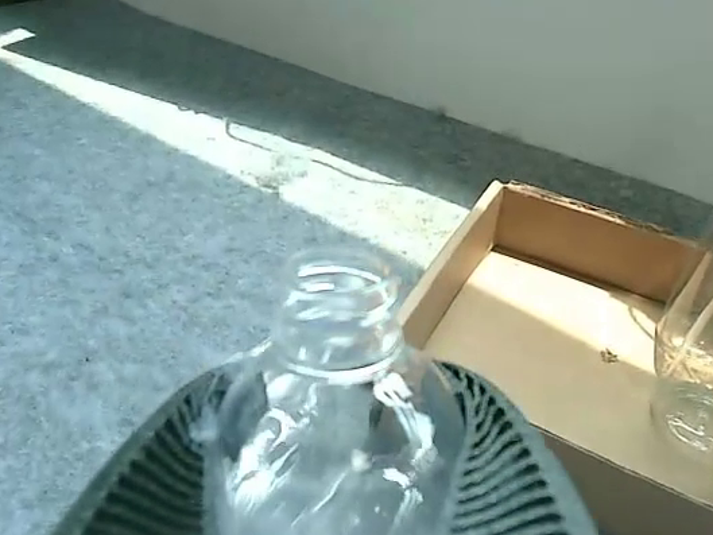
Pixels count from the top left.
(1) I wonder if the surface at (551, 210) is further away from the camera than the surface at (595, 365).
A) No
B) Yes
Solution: B) Yes
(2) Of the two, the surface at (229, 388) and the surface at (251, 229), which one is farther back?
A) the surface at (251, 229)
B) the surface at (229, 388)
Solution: A) the surface at (251, 229)
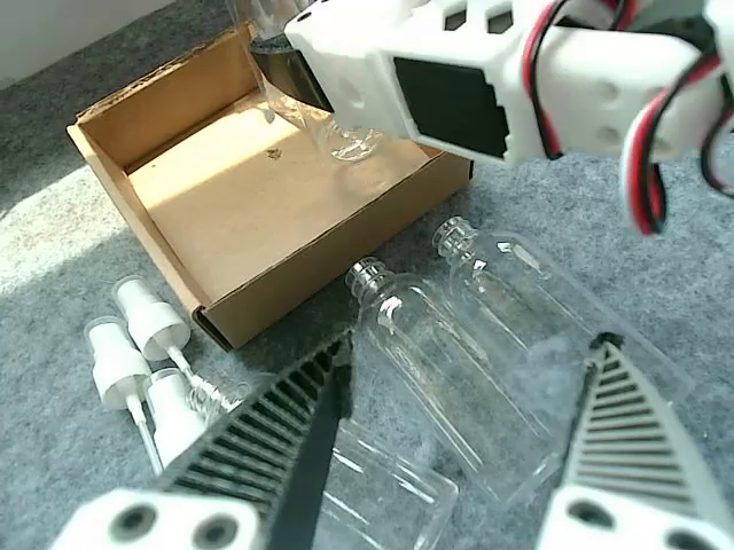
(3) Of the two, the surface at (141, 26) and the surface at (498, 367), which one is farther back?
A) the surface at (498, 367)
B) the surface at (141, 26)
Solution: B) the surface at (141, 26)
